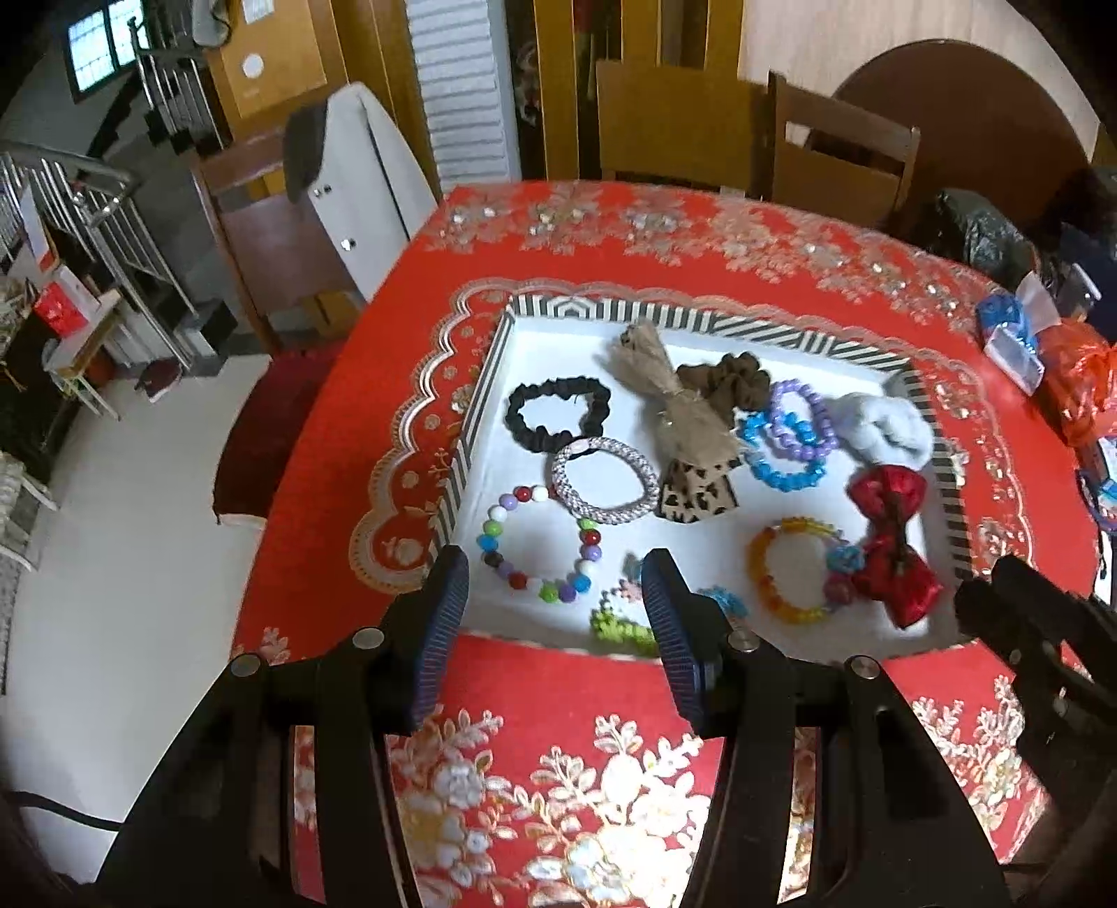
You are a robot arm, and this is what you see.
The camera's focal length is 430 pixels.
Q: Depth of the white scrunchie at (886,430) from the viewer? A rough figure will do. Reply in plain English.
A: From the lens, the white scrunchie at (886,430) is about 0.23 meters away.
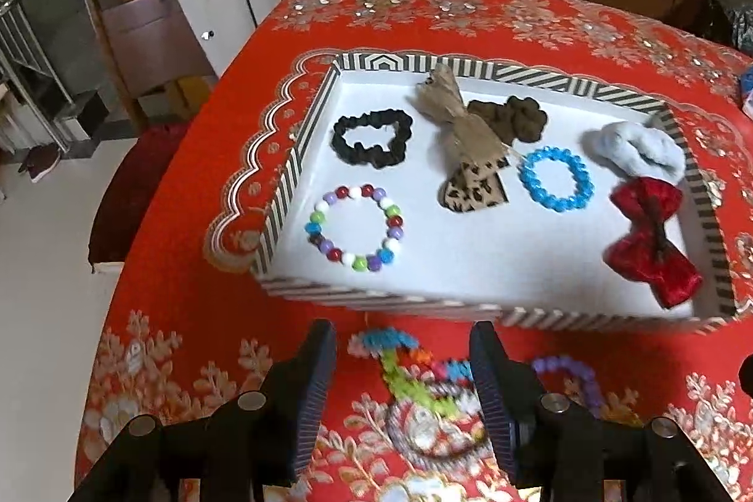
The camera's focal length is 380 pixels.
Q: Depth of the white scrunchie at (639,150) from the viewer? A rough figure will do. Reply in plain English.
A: From the lens, the white scrunchie at (639,150) is about 0.27 meters away.
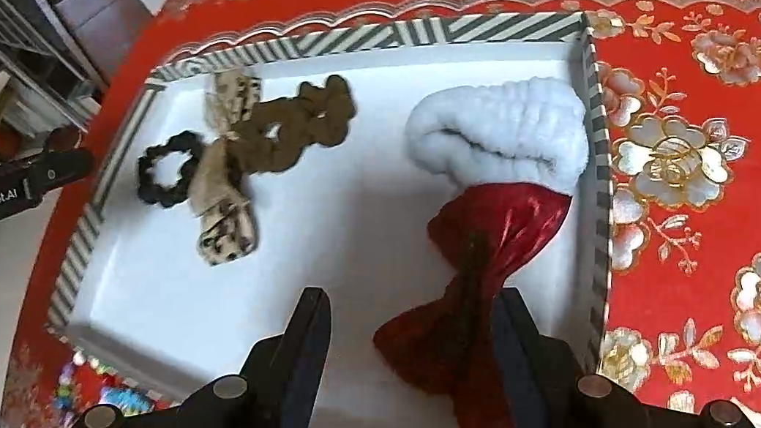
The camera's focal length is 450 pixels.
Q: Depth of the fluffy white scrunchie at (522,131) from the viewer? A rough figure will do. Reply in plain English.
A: From the lens, the fluffy white scrunchie at (522,131) is about 0.19 meters away.
